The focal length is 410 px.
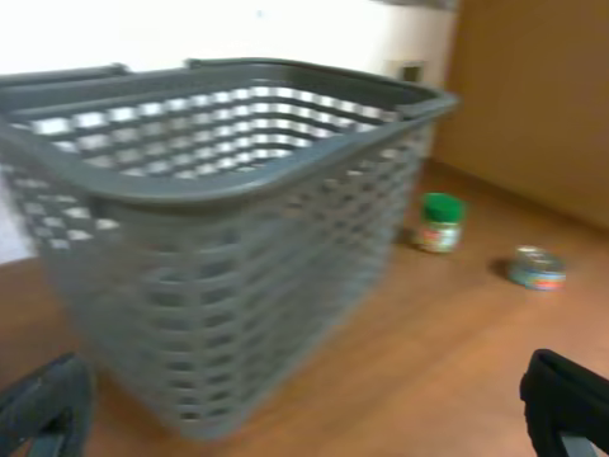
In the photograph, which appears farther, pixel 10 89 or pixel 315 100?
pixel 315 100

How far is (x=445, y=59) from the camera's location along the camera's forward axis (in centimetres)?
101.3

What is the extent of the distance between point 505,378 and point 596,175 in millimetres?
605

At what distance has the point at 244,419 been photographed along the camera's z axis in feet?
1.298

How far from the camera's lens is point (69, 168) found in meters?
0.208

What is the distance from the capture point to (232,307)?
276 millimetres

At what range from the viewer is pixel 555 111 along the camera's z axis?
0.871 metres

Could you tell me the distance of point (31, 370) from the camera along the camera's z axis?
1.431 ft

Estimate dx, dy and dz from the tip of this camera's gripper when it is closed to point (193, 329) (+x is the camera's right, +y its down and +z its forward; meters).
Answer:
(-0.076, 0.032, 0.178)

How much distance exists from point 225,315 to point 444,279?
44.4cm

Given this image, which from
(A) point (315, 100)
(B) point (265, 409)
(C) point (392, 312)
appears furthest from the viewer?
(A) point (315, 100)

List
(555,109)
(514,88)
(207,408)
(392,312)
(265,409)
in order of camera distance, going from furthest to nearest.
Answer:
1. (514,88)
2. (555,109)
3. (392,312)
4. (265,409)
5. (207,408)

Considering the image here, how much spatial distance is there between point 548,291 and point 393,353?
0.309 metres

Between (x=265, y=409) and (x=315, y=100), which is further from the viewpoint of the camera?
(x=315, y=100)

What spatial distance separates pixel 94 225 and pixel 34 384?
0.184 m

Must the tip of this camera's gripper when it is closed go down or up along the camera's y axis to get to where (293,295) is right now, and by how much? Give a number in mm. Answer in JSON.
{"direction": "down", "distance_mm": 22}

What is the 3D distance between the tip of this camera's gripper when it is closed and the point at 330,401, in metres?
0.360

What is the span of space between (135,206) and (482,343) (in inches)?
18.23

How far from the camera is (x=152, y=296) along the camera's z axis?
25.3 centimetres

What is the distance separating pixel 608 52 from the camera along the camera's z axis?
77.3cm

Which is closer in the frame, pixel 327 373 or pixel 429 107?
pixel 429 107

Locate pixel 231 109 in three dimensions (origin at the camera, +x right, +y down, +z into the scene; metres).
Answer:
(-0.099, -0.161, 0.565)

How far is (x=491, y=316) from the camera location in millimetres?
560

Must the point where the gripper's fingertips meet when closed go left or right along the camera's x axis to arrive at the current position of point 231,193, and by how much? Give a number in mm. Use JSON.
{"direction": "left", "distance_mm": 38}

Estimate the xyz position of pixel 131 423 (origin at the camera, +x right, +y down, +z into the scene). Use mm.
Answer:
(-162, 183, 391)

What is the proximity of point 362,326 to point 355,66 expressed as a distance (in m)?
0.554

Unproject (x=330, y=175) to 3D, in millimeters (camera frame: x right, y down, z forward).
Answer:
(19, -39, 303)
